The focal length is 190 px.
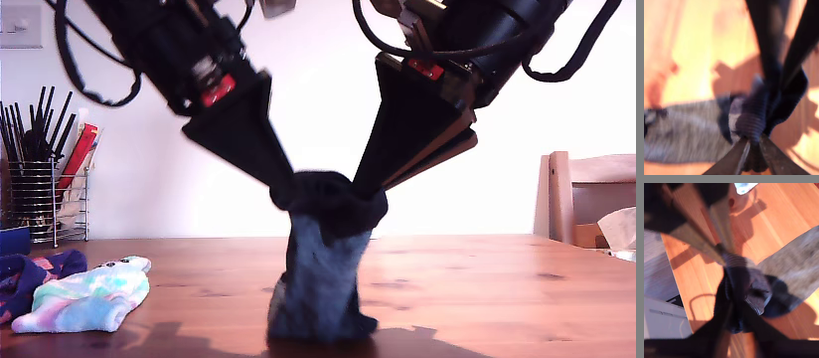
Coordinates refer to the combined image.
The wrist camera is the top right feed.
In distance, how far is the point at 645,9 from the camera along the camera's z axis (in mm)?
311

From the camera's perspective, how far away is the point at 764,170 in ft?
0.339

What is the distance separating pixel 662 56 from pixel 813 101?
0.211 meters

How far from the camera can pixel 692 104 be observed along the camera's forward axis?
252 millimetres

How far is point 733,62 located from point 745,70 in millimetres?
21

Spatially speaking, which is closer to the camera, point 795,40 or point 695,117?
point 795,40

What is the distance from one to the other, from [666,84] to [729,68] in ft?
0.281

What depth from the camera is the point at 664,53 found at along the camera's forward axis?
0.928 feet

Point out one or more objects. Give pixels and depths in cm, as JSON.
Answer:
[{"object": "cuff", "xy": [754, 119], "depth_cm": 11.7}]

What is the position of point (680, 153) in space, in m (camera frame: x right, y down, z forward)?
(-0.060, 0.077, 0.233)

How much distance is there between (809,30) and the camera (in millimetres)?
93

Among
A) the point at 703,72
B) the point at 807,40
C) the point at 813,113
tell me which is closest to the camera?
the point at 807,40

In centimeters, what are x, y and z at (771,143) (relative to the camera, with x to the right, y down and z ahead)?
(2.3, 3.2, 11.0)

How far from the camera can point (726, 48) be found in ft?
0.900

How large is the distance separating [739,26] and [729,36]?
0.070ft

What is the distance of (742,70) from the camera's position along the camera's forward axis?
10.26 inches

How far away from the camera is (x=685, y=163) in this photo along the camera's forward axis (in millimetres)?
230

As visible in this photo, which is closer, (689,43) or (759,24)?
(759,24)
